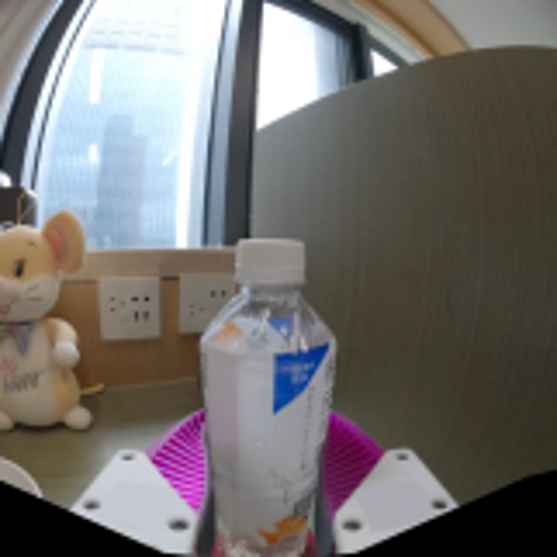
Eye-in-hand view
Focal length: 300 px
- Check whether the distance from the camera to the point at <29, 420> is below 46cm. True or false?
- True.
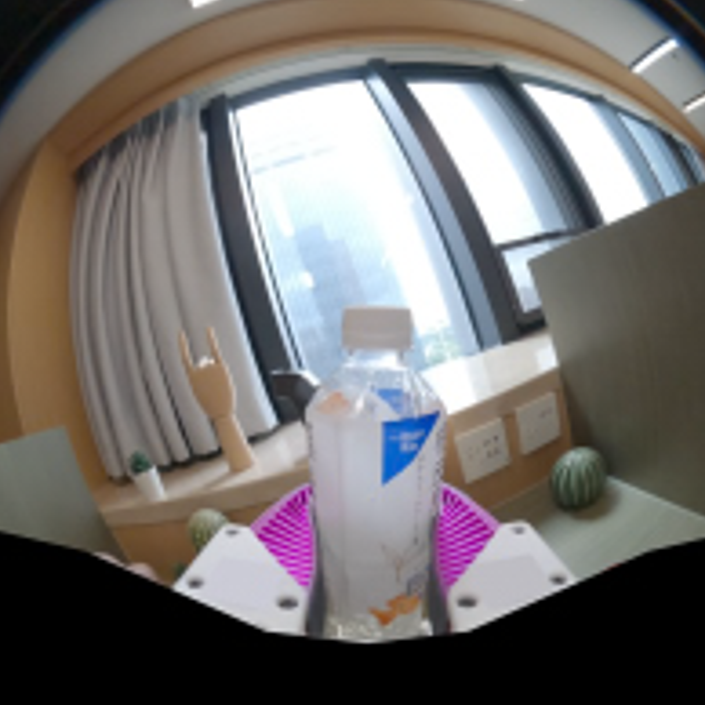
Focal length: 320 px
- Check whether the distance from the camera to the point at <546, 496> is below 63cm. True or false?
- True.
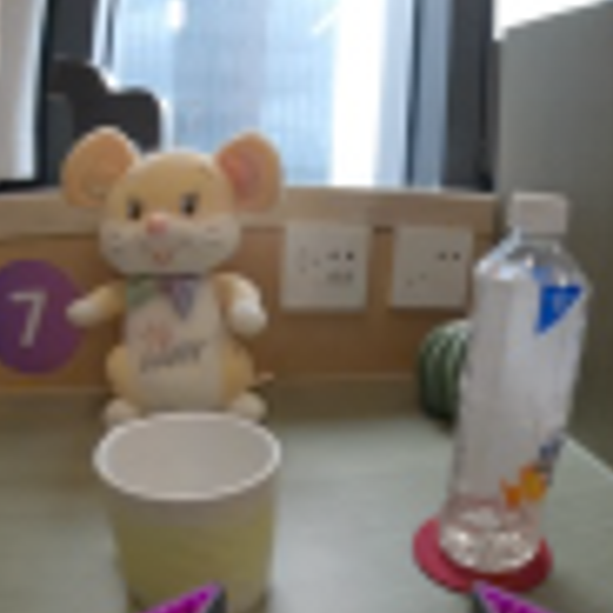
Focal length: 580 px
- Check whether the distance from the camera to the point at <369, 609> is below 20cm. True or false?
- False.
